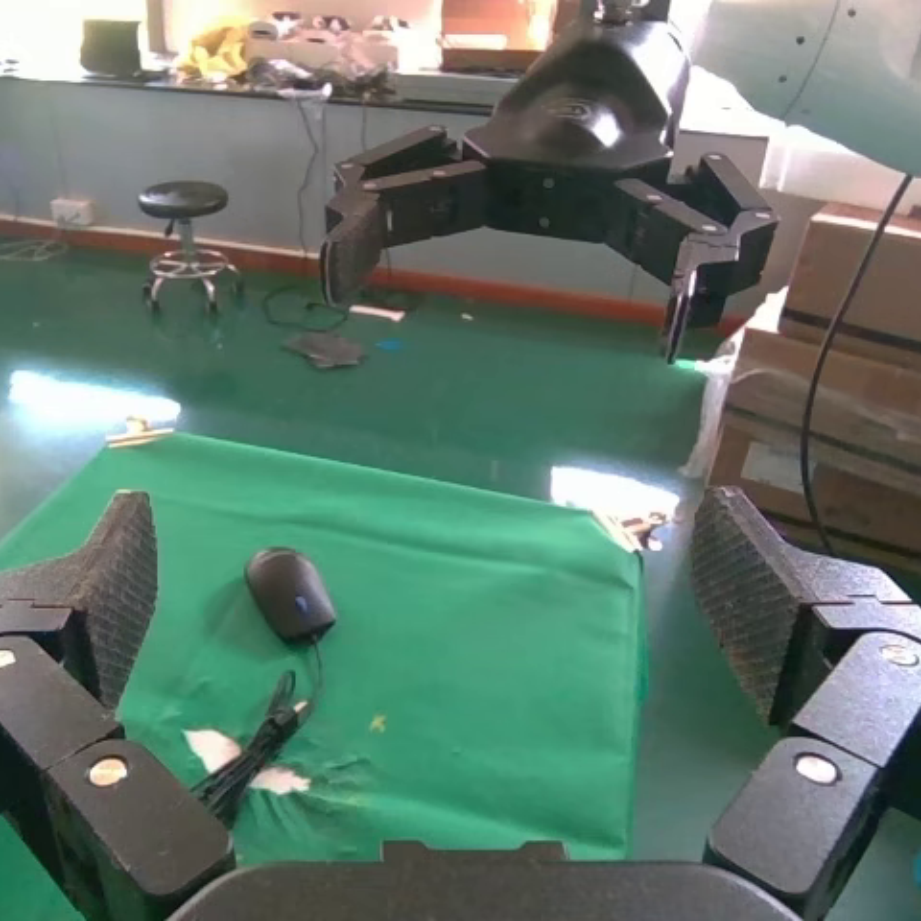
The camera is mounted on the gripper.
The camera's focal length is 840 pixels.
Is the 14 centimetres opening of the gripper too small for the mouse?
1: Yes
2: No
2
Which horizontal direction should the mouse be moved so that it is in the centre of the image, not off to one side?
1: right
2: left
1
